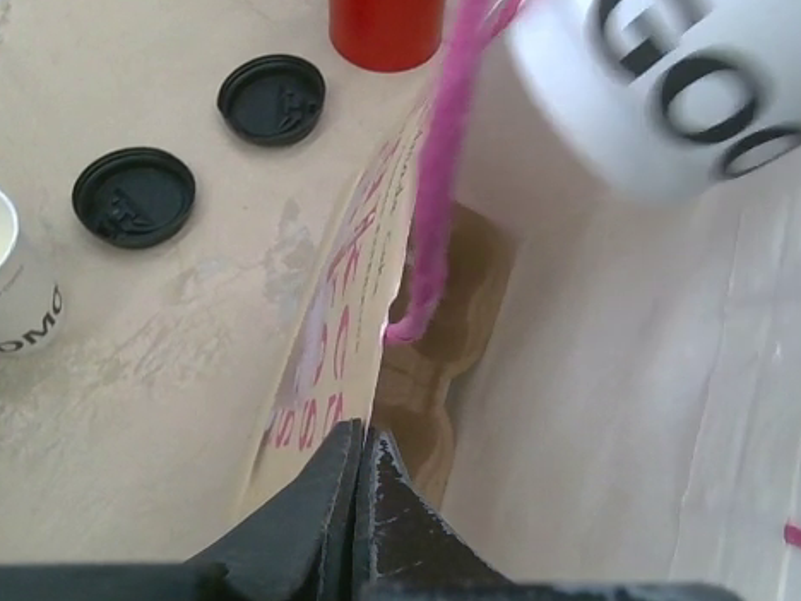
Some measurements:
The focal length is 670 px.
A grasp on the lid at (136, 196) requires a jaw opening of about 0.091 meters.
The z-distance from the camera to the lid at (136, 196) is 0.526 meters.
